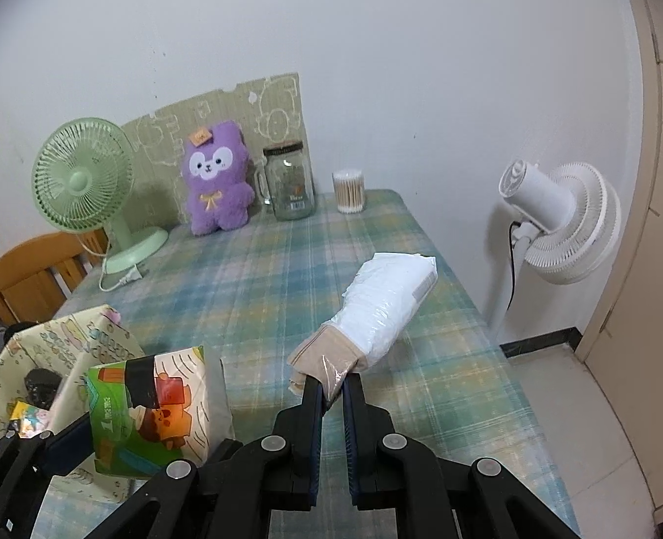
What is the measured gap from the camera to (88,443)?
0.092 metres

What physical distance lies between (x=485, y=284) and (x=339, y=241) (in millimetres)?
575

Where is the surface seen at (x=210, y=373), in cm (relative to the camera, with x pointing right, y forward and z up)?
(-5.0, 11.3, -4.2)

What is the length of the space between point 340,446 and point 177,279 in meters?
0.367

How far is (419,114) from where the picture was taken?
1.874 ft

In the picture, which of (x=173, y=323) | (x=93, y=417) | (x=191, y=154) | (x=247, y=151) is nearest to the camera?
(x=93, y=417)

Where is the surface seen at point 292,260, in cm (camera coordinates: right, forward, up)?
(-5.5, 43.2, 1.3)

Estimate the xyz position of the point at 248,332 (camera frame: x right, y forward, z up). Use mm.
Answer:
(-89, 314, -67)

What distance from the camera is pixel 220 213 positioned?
0.543 m

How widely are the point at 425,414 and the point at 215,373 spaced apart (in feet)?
0.548

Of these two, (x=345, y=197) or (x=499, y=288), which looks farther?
(x=499, y=288)

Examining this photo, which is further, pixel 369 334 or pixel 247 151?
pixel 247 151

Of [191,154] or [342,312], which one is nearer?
[342,312]

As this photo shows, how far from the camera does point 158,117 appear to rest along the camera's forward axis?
1.714ft

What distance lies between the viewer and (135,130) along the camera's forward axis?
52.5 centimetres

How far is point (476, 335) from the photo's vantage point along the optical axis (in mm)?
268

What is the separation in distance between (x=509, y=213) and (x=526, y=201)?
0.227 metres

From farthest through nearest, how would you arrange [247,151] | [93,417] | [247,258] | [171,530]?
[247,151]
[247,258]
[93,417]
[171,530]

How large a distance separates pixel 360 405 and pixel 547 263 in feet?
1.997

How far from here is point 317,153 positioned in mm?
610

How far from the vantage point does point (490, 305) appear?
2.832ft

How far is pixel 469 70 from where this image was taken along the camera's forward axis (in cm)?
51.1

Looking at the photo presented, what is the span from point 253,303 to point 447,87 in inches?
23.03
